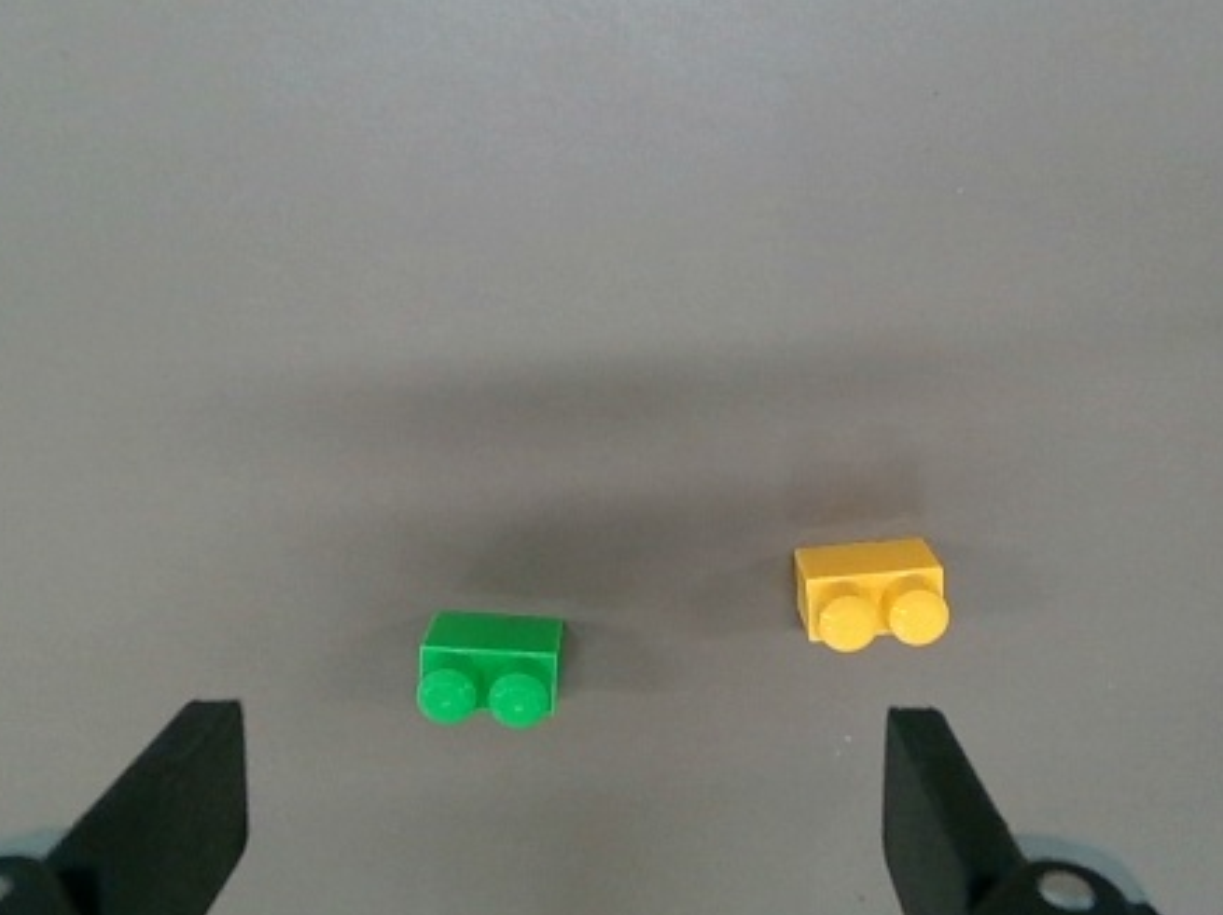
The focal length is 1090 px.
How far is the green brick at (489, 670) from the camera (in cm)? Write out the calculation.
Actual size ≈ 6.5 cm
Endpoints: (417, 665), (559, 675)
Size in the image = √((559 - 417)² + (675 - 665)²) = 142 px
Distance from the camera = focal length × actual size / size in the image = 1090 × 6.5 / 142 = 49.9 cm
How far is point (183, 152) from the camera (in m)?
0.486
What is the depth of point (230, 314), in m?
0.499
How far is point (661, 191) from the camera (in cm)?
49.1
